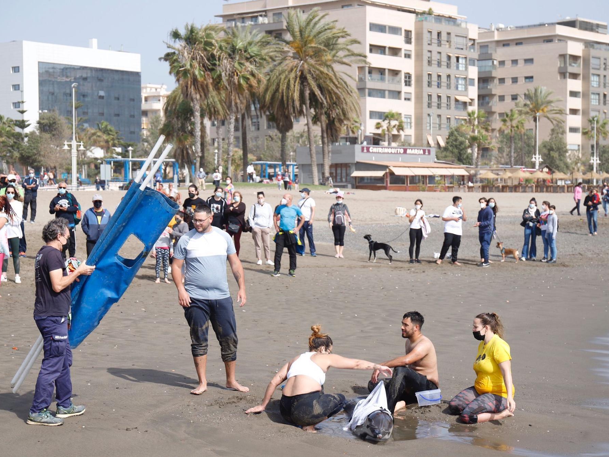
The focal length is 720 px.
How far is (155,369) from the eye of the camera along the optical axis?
7860mm

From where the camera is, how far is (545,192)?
60.5 m

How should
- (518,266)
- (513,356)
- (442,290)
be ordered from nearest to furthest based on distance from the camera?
1. (513,356)
2. (442,290)
3. (518,266)

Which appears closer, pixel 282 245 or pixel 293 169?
pixel 282 245

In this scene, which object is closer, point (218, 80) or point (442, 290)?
point (442, 290)

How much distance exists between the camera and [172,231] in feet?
45.2

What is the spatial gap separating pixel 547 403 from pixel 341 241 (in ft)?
38.7

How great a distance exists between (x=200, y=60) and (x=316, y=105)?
10.7 m

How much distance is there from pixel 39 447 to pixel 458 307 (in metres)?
8.29

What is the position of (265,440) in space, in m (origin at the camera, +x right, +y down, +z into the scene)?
(-0.31, 1.69, 5.80)

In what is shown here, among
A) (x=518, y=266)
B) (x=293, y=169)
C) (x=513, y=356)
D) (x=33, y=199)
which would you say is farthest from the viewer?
(x=293, y=169)

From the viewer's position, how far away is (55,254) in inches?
223

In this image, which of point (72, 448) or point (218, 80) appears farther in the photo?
point (218, 80)

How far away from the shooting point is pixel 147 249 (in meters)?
6.24

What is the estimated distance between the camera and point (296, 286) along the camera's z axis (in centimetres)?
1408

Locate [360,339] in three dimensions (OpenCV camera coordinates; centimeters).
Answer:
(75, 148, 970)

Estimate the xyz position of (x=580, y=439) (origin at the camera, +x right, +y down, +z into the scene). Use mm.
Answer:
(2320, 1775, 6050)

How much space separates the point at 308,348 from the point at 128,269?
317 cm

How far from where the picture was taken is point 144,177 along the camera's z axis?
641 cm

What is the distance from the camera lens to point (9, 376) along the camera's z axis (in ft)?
23.8

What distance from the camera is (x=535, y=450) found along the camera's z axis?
5774mm

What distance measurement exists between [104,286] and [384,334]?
15.9ft

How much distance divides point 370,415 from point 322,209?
27151mm
